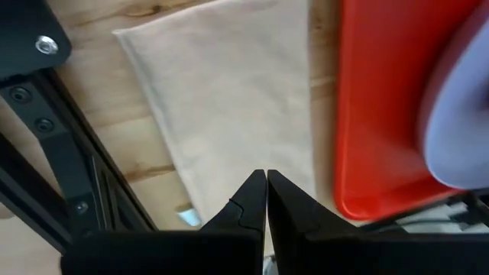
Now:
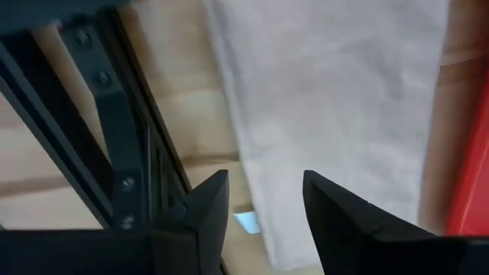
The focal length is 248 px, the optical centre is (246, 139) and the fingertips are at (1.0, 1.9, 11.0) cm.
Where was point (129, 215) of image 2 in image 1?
[88, 231]
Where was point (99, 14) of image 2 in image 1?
[35, 72]
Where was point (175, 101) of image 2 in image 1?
[112, 130]
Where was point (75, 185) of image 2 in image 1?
[25, 219]
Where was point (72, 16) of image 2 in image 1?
[9, 76]
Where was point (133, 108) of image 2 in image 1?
[77, 143]
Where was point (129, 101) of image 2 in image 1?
[73, 139]
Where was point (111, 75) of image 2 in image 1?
[53, 120]
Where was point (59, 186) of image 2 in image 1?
[3, 217]
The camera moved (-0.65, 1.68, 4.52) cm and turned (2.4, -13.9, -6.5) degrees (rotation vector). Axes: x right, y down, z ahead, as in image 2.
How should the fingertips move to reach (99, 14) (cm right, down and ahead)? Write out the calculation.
In image 1: (35, 72)
Lens distortion: small
Without the rotation = (35, 72) rotated by (-2.4, 13.9, 6.5) degrees = (130, 75)
Shift in y = 75 - 14 = 61 px
Pixels from centre = 75 - 139 = -64 px
Depth = (focal length * move down - pixels from centre * move ahead) / shift = (248 * 1.68 - (-64) * 4.52) / 61 = (416.64 - (-289.28)) / 61 = 705.92 / 61 = 11.6 cm
Right of the camera = (x - centre x) * depth / focal length = (99 - 246) * 11.6 / 248 = -6.9 cm
Down from the camera = (y - centre y) * depth / focal length = (14 - 139) * 11.6 / 248 = -5.8 cm
From the fingertips = (right, down, depth) - fingertips = (-6.9, -5.8, 11.6) - (1.0, 1.9, 11.0) = (-7.9, -7.7, 0.6) cm
Would closing now pinch that exact spot? no
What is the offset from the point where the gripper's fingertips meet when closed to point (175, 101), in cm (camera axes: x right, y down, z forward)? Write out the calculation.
In image 1: (112, 130)
Lens distortion: small
Without the rotation = (112, 130) rotated by (-2.4, 13.9, 6.5) degrees = (183, 130)
Shift in y = 130 - 101 = 29 px
Pixels from centre = 130 - 139 = -9 px
Depth = (focal length * move down - pixels from centre * move ahead) / shift = (248 * 1.68 - (-9) * 4.52) / 29 = (416.64 - (-40.68)) / 29 = 457.32 / 29 = 15.8 cm
Right of the camera = (x - centre x) * depth / focal length = (175 - 246) * 15.8 / 248 = -4.5 cm
Down from the camera = (y - centre y) * depth / focal length = (101 - 139) * 15.8 / 248 = -2.4 cm
From the fingertips = (right, down, depth) - fingertips = (-4.5, -2.4, 15.8) - (1.0, 1.9, 11.0) = (-5.5, -4.3, 4.8) cm
Would closing now pinch that exact spot? no
